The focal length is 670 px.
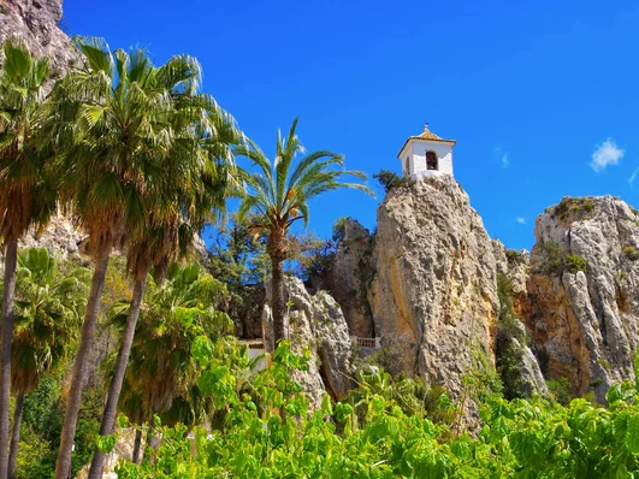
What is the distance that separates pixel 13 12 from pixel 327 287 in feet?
113

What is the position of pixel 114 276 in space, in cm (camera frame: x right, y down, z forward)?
(-1155, 207, 3805)

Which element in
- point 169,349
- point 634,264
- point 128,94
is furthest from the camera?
point 634,264

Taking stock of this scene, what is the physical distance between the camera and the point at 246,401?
23.1ft

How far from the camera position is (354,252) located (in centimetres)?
4249

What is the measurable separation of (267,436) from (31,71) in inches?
468

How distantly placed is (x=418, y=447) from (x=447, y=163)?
40.2 metres

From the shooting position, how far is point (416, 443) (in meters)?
5.09

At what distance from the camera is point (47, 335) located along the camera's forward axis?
1795cm

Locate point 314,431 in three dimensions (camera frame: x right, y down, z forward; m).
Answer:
(-0.05, 1.83, 6.37)

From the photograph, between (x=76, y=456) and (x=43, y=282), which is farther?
(x=76, y=456)

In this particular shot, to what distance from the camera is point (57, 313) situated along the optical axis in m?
18.2

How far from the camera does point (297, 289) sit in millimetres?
34596

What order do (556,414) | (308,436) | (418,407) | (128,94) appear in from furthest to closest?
1. (128,94)
2. (418,407)
3. (308,436)
4. (556,414)

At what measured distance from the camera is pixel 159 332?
18212mm

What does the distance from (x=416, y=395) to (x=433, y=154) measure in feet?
59.0

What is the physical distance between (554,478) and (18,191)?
511 inches

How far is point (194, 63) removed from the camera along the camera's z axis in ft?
47.0

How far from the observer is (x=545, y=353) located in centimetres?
4135

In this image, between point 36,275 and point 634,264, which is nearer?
point 36,275

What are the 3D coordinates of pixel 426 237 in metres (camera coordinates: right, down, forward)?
(6.03, -0.10, 37.53)

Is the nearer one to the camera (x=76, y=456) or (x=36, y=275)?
(x=36, y=275)

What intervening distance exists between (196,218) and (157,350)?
5.22m
